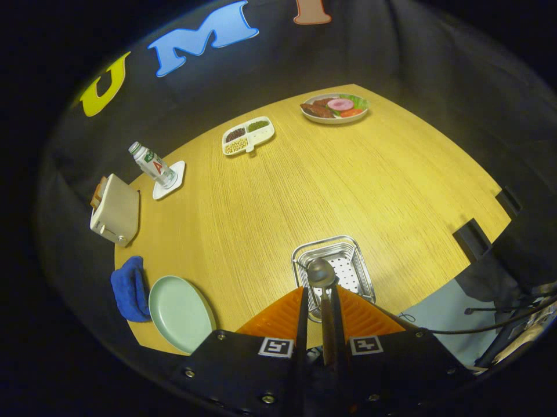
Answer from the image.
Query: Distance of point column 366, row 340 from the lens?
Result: 2.2 inches
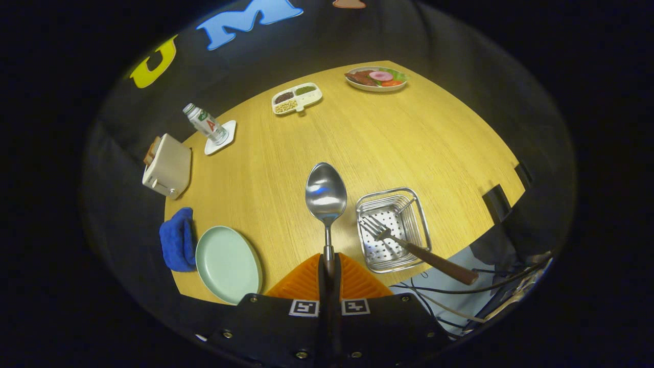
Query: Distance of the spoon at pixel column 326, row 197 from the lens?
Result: 6.0 inches
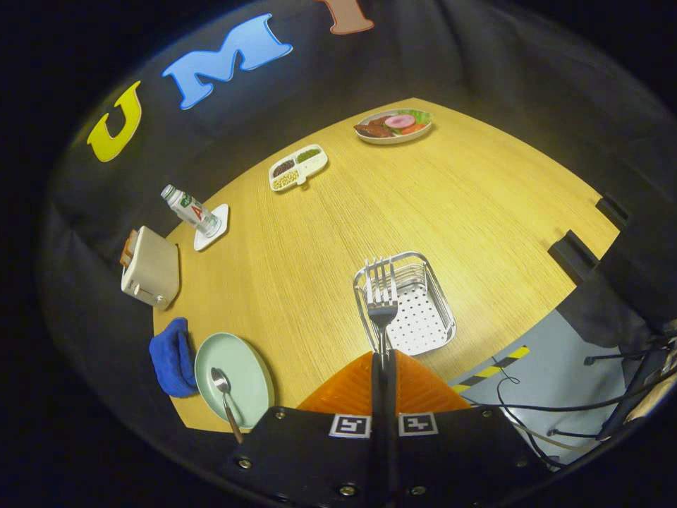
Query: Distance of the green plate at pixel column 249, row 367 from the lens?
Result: 12.2 inches
